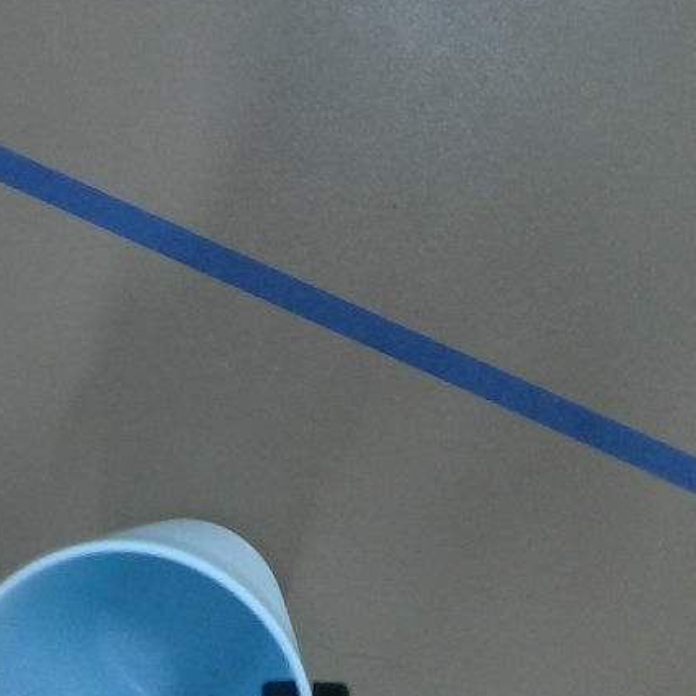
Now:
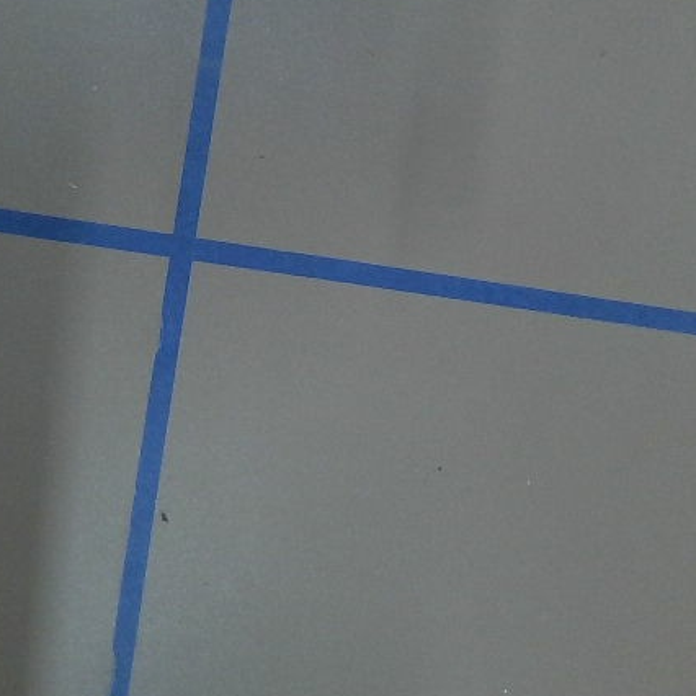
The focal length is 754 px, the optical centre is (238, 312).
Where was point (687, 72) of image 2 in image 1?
out of view
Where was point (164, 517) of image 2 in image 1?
out of view
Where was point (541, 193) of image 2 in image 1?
out of view
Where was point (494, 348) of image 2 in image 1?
out of view
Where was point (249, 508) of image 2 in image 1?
out of view
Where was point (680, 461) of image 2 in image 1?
out of view
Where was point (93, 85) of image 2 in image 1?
out of view
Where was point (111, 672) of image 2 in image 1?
out of view
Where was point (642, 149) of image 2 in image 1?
out of view
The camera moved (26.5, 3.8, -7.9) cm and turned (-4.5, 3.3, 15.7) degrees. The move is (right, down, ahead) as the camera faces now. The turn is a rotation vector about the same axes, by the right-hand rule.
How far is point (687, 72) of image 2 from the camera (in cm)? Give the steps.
In image 1: out of view, so can't triangulate
Estimated depth ~ 33.9 cm
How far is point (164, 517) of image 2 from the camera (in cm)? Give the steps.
In image 1: out of view, so can't triangulate
Estimated depth ~ 33.5 cm
